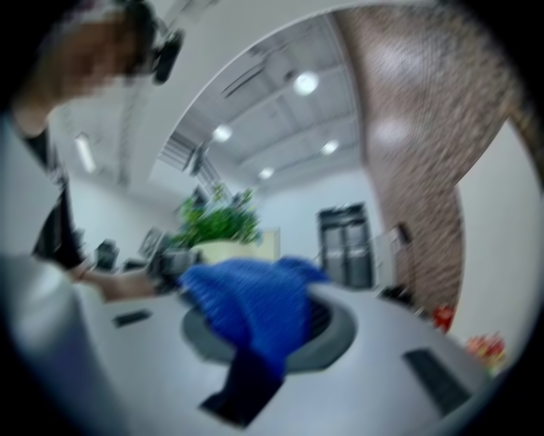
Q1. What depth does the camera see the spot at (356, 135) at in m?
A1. 4.15 metres.

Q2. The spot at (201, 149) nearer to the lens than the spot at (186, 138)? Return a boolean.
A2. True

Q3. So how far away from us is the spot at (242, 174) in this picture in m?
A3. 6.49 metres.

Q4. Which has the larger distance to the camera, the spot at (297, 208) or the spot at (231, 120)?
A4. The spot at (297, 208).

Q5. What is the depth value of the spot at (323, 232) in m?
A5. 5.23 metres.

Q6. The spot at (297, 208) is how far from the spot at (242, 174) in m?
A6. 3.32 metres.

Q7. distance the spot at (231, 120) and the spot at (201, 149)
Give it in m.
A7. 2.11 metres.

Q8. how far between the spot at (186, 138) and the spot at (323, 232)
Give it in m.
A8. 6.76 metres.

